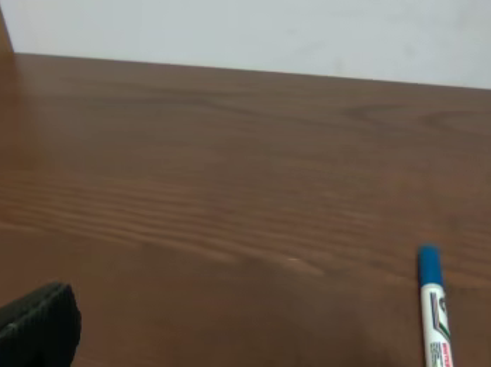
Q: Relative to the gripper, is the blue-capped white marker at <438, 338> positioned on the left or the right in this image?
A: Right
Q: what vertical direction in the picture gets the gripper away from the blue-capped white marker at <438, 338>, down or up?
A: Up
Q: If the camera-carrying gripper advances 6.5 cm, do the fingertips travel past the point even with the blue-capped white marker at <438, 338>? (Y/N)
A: N
